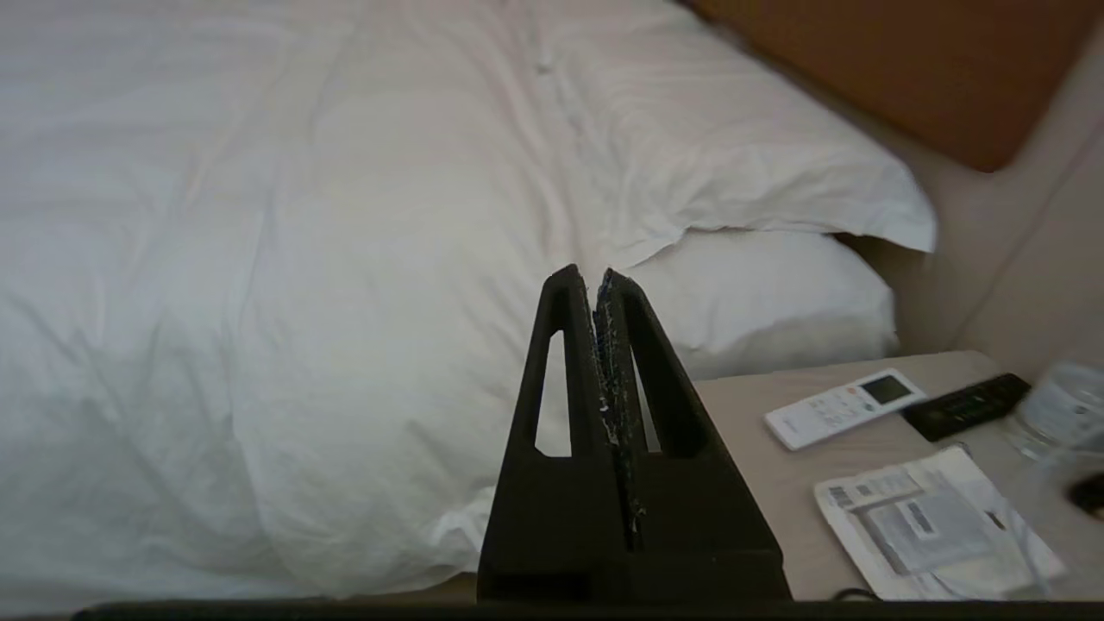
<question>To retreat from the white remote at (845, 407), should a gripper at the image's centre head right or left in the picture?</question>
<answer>Left.</answer>
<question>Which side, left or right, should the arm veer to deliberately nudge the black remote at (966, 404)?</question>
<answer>Right.</answer>
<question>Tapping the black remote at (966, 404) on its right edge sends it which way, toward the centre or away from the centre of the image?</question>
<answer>Toward the centre.</answer>
